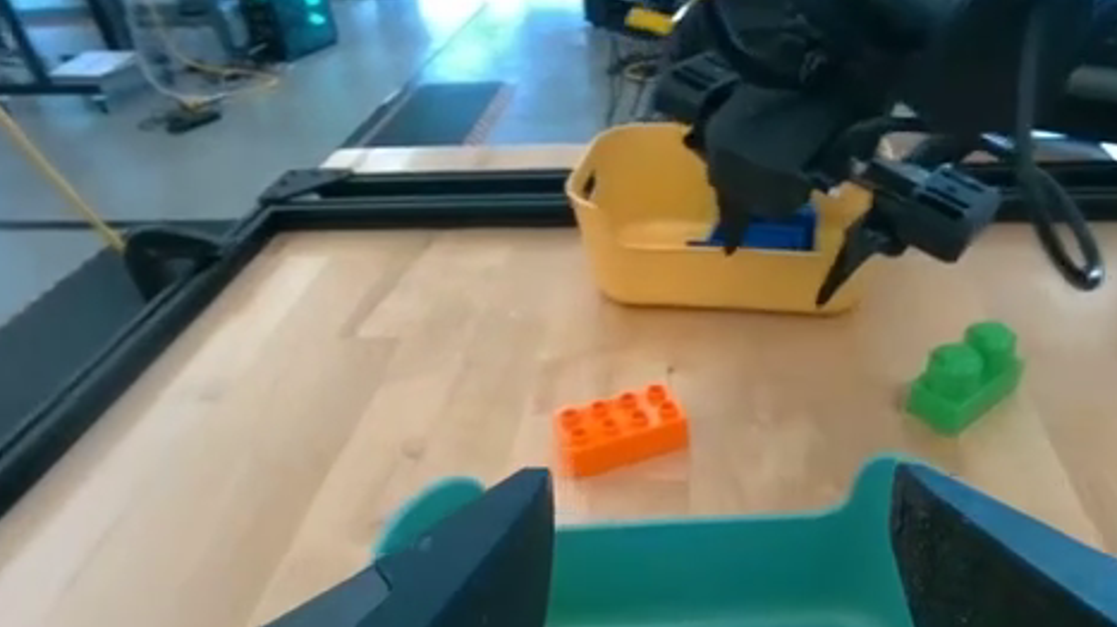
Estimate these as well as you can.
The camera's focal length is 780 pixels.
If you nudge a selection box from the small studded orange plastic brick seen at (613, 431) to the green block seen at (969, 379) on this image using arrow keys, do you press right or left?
right
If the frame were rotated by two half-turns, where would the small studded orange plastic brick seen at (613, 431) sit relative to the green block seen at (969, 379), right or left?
left
